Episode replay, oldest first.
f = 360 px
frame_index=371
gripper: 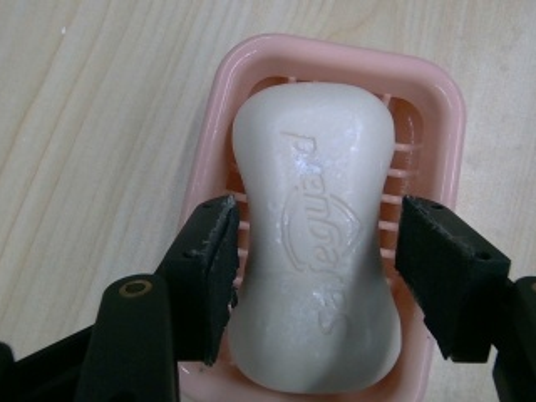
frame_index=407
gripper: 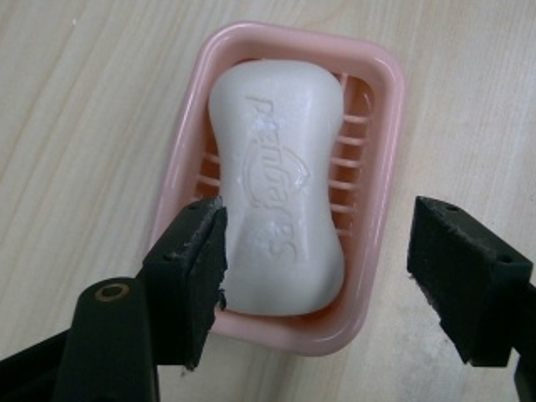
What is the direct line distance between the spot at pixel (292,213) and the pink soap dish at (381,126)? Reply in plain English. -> I'd say 5.2 cm.
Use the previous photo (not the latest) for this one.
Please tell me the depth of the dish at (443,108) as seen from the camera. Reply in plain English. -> The camera is 11.8 cm from the dish at (443,108).
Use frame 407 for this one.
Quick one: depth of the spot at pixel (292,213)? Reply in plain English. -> It's about 11.9 cm away.
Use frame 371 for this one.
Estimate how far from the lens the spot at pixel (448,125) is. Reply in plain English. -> Around 11.7 cm.
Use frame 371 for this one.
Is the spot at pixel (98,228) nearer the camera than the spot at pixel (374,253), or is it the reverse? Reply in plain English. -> Closer: the spot at pixel (374,253)
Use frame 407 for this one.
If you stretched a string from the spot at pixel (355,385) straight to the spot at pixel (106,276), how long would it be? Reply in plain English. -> I'd say 12.2 cm.
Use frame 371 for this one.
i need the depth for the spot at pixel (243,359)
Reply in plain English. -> The camera is 8.6 cm from the spot at pixel (243,359).
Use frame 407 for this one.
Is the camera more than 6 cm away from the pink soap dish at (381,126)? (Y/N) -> Y
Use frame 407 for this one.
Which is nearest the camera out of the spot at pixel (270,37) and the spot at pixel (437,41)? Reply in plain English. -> The spot at pixel (270,37) is nearer.
